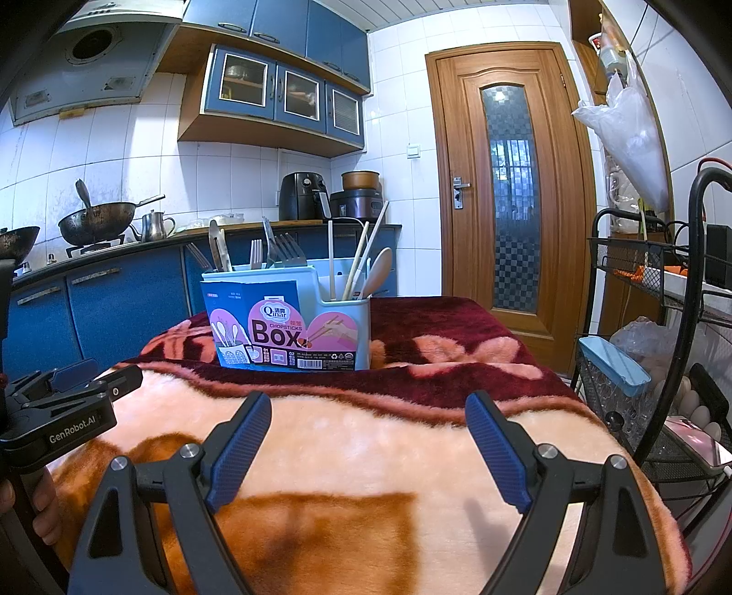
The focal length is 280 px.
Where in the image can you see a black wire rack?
(693, 282)

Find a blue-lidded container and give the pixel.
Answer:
(613, 362)

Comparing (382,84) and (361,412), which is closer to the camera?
(361,412)

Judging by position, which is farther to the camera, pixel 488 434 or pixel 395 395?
pixel 395 395

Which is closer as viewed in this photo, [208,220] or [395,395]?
[395,395]

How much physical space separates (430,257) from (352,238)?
1.667 feet

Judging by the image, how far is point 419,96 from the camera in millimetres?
1273

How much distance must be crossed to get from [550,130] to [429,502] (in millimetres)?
1600

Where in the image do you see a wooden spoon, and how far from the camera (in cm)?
[378,273], 25.0 cm

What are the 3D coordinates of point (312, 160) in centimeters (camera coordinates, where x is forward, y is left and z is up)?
(161.0, 35.8, 103.0)

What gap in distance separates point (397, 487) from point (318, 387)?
13.4 centimetres

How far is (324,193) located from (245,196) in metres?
0.441

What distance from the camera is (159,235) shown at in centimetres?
88.6

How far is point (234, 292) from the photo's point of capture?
0.841 ft

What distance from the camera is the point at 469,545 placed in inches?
3.76

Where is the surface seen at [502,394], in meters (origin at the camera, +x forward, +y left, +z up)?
(0.223, -0.120, -0.068)

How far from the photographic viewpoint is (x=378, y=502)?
0.429 feet

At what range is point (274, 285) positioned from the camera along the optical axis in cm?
24.8

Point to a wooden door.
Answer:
(508, 183)

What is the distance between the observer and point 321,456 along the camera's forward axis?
0.557ft

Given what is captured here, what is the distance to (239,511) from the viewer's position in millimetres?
118
